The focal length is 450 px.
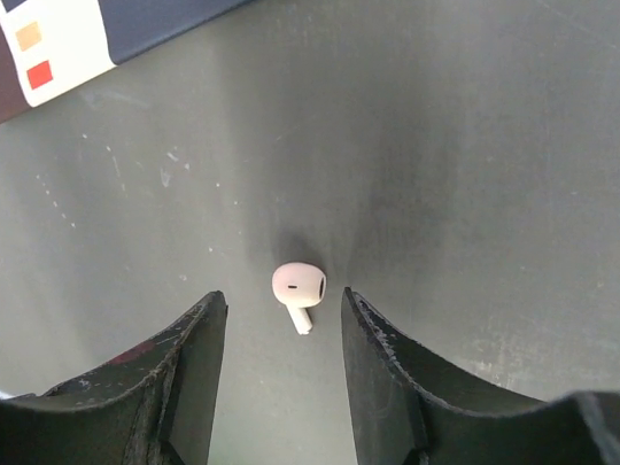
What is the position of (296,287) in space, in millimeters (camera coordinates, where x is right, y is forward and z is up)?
(-5, 158, -19)

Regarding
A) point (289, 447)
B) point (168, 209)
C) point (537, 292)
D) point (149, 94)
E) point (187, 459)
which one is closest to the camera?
point (187, 459)

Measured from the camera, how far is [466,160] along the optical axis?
122 millimetres

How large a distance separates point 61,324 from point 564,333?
0.804ft

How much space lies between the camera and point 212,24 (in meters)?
0.134

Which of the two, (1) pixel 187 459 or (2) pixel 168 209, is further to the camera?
(2) pixel 168 209

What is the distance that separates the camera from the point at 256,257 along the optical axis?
16.7 cm

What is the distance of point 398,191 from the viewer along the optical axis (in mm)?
134

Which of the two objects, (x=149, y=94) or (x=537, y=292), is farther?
(x=149, y=94)

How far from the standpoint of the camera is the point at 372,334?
0.104 m

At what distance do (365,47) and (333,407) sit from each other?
0.139m

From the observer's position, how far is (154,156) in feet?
0.543

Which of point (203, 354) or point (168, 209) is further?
point (168, 209)

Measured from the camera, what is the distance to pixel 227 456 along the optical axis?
23.8 centimetres

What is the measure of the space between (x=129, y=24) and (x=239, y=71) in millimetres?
40

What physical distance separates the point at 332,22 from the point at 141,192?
0.329 feet

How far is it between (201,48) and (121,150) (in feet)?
0.187

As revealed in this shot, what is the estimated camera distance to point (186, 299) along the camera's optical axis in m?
0.194

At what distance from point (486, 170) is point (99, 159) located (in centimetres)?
14.4

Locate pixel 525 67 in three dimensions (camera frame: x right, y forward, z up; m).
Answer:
(0.051, 0.108, 0.039)

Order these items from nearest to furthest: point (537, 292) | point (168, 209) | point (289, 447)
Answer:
point (537, 292), point (168, 209), point (289, 447)

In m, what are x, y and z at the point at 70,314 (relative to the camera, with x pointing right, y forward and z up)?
(-0.131, 0.239, -0.044)

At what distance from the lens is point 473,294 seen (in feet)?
0.456
